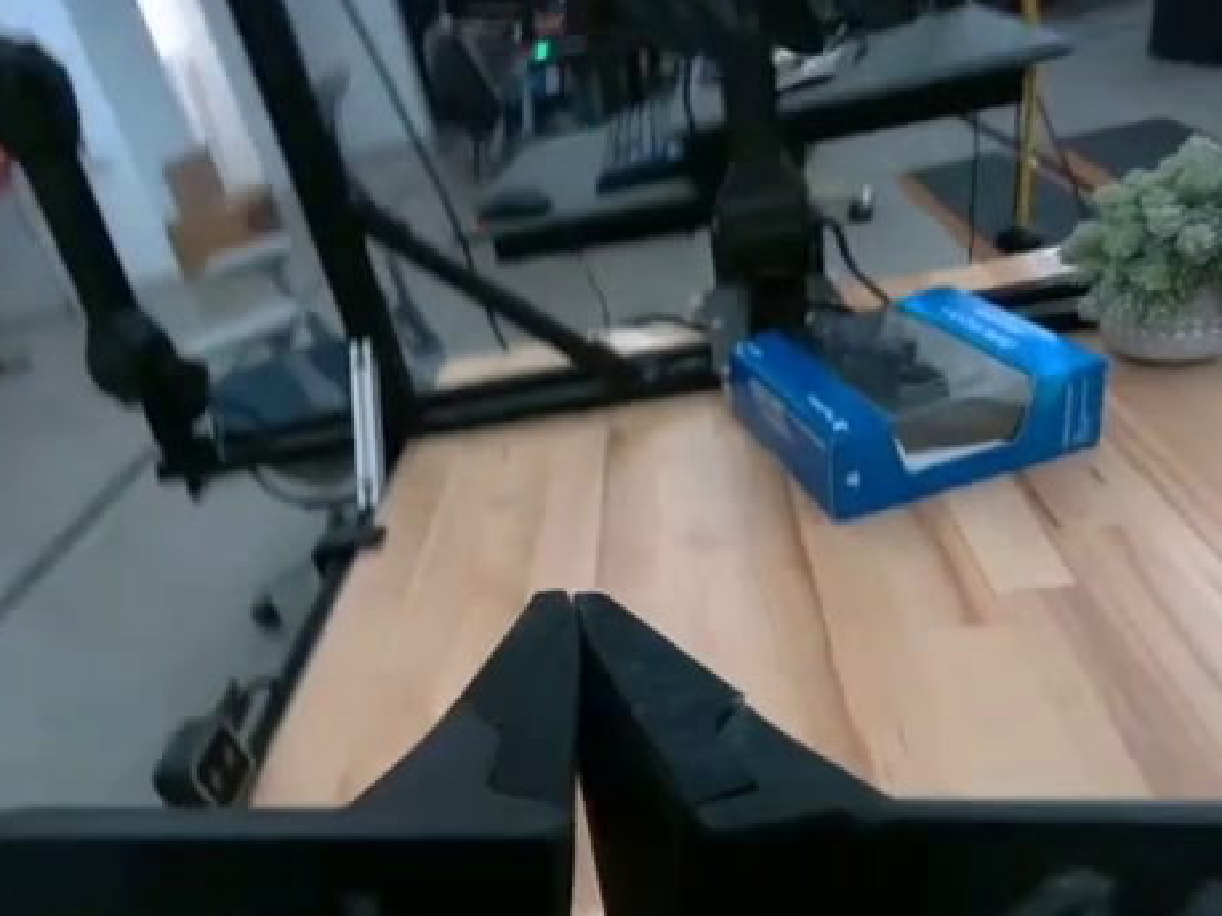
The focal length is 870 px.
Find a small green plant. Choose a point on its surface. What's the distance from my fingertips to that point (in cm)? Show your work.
Where the fingertips would meet: at (579, 626), depth ≈ 10.9 cm
Small green plant: at (1215, 222), depth ≈ 55.0 cm
Forward = object depth − fingertip depth = 55.0 − 10.9 = 44.1 cm
Right of the fingertips ≈ 45.3 cm
Down from the fingertips ≈ -18.4 cm
Distance = √(forward² + right² + down²) = √(44.1² + 45.3² + (-18.4)²) = 65.8 cm
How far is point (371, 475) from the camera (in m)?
0.769
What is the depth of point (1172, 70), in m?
4.128
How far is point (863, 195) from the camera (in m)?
3.493
